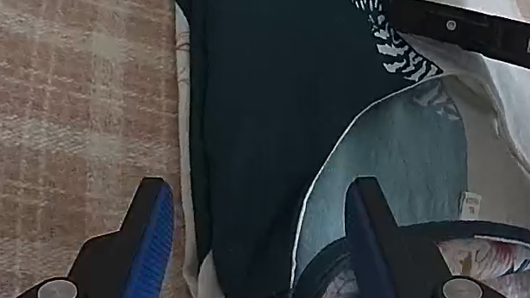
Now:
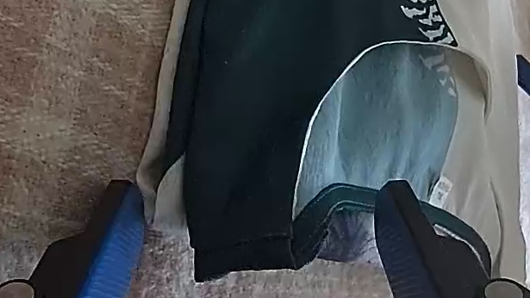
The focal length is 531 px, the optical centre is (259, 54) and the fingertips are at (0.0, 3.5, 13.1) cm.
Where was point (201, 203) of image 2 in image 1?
[229, 281]
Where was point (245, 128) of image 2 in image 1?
[254, 217]
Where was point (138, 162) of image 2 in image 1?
[181, 264]
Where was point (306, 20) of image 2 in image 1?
[290, 113]
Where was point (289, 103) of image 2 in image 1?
[286, 187]
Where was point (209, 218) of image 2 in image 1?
[235, 290]
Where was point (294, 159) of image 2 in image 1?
[292, 230]
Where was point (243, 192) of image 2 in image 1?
[254, 266]
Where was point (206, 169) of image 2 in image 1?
[228, 255]
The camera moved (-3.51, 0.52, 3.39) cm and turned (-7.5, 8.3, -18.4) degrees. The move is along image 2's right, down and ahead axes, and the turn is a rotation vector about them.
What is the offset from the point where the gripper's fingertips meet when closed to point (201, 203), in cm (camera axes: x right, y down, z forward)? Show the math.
Same point in image 1: (229, 281)
Lens distortion: large, but it mostly cancels out here
With the camera's turn undone = (229, 281) rotated by (7.5, -8.3, 18.4) degrees = (96, 176)
Shift in x = 96 - 201 = -105 px
Pixels from centre = 96 - 259 = -163 px
Depth = (focal length · move right - pixels from centre · move ahead) / shift = (531 · (-3.51) - (-163) · 3.39) / (-105) = (-1863.81 - (-552.57)) / (-105) = -1311.24 / (-105) = 12.5 cm
Right of the camera = (x - centre x) · depth / focal length = (201 - 259) · 12.5 / 531 = -1.4 cm
Down from the camera = (y - centre y) · depth / focal length = (203 - 54) · 12.5 / 531 = 3.5 cm
From the fingertips = (right, down, depth) - fingertips = (-1.4, 3.5, 12.5) - (0.0, 3.5, 13.1) = (-1.4, 0.0, -0.6) cm
Between the fingers? yes
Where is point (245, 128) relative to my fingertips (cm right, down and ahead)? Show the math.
Same point in image 1: (254, 217)
Lens distortion: small
With the camera's turn undone = (254, 217) rotated by (7.5, -8.3, 18.4) degrees = (139, 125)
Shift in x = 139 - 245 = -106 px
Pixels from centre = 139 - 259 = -120 px
Depth = (focal length · move right - pixels from centre · move ahead) / shift = (531 · (-3.51) - (-120) · 3.39) / (-106) = (-1863.81 - (-406.8)) / (-106) = -1457.01 / (-106) = 13.7 cm
Right of the camera = (x - centre x) · depth / focal length = (245 - 259) · 13.7 / 531 = -0.4 cm
Down from the camera = (y - centre y) · depth / focal length = (128 - 54) · 13.7 / 531 = 1.9 cm
From the fingertips = (right, down, depth) - fingertips = (-0.4, 1.9, 13.7) - (0.0, 3.5, 13.1) = (-0.4, -1.6, 0.6) cm
Between the fingers? maybe
